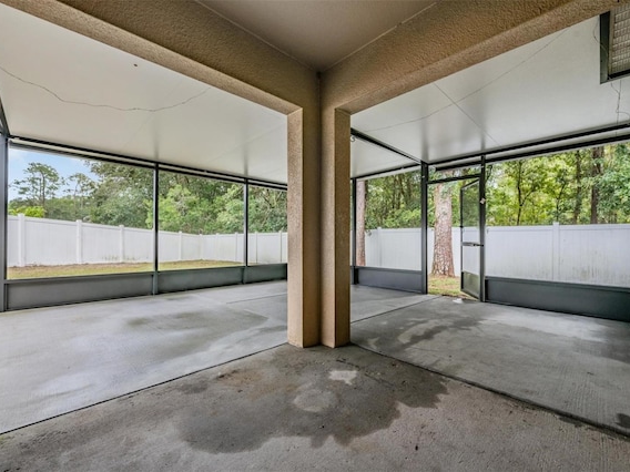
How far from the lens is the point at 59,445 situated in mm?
1586

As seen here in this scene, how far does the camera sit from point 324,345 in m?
3.03

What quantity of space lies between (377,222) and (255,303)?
6.74 metres

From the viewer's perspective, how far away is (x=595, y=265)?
13.7ft

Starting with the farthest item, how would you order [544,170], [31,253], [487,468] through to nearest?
[544,170], [31,253], [487,468]

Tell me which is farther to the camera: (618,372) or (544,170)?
(544,170)

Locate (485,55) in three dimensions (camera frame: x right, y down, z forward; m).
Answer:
(1.21, -1.28, 2.03)

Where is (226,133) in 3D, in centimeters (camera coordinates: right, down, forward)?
(-134, -157, 450)

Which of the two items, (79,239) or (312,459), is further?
(79,239)

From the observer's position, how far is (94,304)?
5.14m

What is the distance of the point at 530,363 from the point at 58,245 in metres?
7.49

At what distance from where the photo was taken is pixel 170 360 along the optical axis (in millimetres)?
2729

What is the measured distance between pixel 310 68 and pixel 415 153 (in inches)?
126

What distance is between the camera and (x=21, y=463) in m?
1.46

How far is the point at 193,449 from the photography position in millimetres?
1540

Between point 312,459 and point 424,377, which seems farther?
point 424,377

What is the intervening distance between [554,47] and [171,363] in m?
4.21

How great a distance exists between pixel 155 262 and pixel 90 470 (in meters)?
5.17

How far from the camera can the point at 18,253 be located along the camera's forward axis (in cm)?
505

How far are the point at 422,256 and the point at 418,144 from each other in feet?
7.70

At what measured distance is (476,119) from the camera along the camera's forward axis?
3787mm

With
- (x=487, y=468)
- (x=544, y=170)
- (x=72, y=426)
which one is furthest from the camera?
(x=544, y=170)

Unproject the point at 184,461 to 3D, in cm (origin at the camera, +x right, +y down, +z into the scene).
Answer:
(-64, 111, 145)
